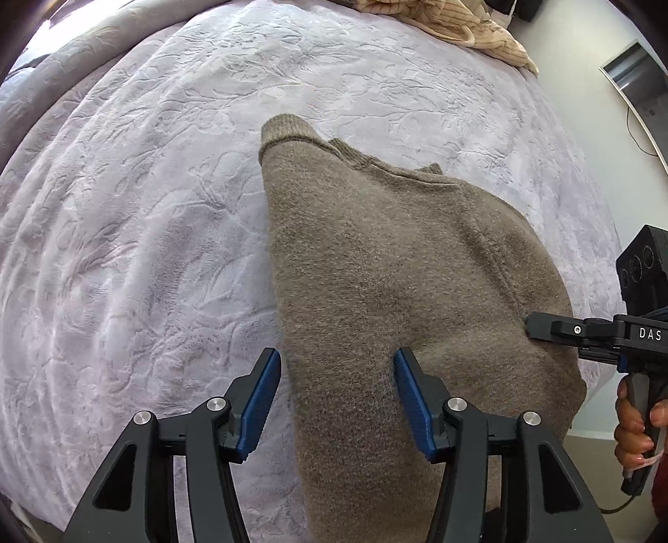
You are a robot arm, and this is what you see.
depth check: the bedspread at 142,228 vs point 266,383, which is farther
A) point 266,383 B) the bedspread at 142,228
B
Given 7 cm, is point 359,180 nearer the camera than that?
A) No B) Yes
A
How far apart are the sweater at 399,272 and the bedspread at 142,228 in real space, point to point?
A) 39.8 cm B) 11.1 cm C) 26.0 cm D) 16.9 cm
D
For this image, determine the depth of the sweater at 399,272.
A) 13.4 cm B) 26.3 cm C) 18.8 cm
A
